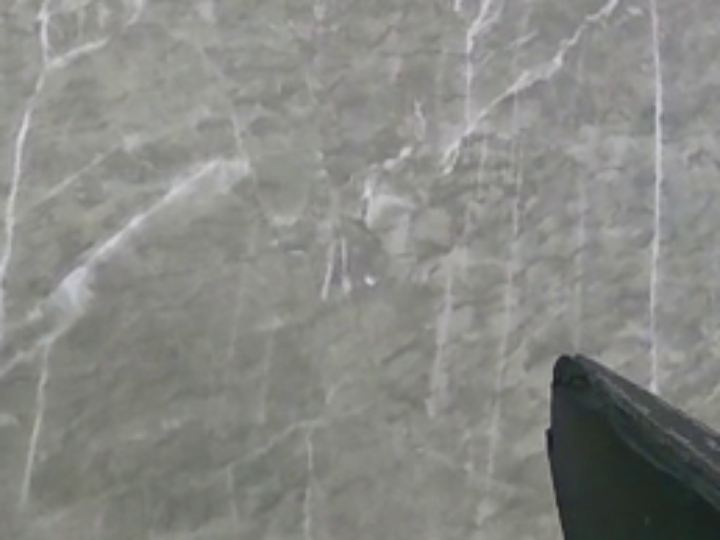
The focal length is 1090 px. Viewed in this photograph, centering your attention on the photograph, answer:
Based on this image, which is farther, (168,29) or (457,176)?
(457,176)

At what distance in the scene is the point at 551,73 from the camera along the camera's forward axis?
53.4cm

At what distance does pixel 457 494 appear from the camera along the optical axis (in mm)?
434

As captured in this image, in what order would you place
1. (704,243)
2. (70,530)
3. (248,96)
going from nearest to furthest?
1. (70,530)
2. (248,96)
3. (704,243)

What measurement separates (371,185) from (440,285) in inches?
2.04

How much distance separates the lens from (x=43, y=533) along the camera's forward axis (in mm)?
365

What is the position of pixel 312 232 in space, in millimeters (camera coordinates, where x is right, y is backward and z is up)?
(-20, -449, 16)

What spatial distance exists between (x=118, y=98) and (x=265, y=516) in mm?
174

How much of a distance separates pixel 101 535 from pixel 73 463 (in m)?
0.027

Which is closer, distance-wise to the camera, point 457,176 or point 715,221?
point 457,176

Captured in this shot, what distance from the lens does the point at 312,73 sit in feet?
1.563

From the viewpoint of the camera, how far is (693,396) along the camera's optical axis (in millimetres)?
500

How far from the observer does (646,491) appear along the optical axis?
0.374 ft

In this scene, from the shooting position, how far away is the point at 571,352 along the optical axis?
1.578 ft

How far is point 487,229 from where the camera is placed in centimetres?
48.6

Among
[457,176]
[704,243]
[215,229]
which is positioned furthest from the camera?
[704,243]

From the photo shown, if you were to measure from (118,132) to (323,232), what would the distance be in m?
0.093

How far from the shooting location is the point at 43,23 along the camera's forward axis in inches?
16.96

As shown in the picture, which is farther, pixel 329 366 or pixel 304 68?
pixel 304 68

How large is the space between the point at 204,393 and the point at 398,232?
4.50 inches

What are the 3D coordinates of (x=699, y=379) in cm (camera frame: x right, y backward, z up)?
(15.2, -50.5, -4.9)

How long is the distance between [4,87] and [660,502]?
361 millimetres

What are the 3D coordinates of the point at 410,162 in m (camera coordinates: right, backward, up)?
(0.021, -0.481, 0.047)
